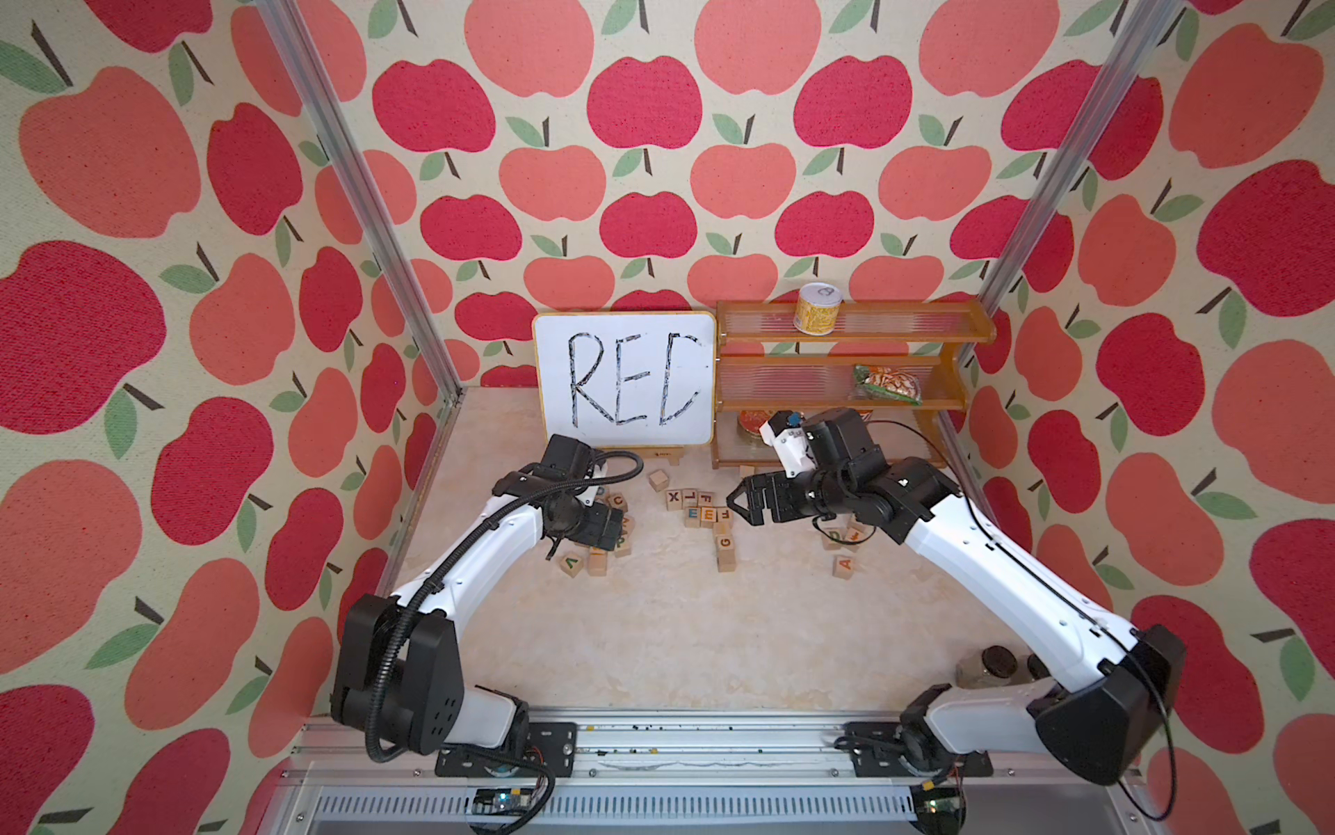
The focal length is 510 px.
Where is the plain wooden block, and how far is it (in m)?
(659, 481), 1.032 m
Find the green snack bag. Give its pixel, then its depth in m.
(891, 381), 0.955 m
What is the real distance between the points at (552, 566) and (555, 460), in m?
0.332
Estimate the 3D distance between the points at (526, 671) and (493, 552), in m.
0.402
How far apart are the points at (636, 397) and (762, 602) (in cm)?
45.1
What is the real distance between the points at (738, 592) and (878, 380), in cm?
47.2
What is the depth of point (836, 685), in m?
0.819
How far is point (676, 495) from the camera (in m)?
1.005
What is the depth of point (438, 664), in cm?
42.0
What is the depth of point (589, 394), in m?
1.011
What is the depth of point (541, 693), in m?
0.809
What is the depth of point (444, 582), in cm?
47.5
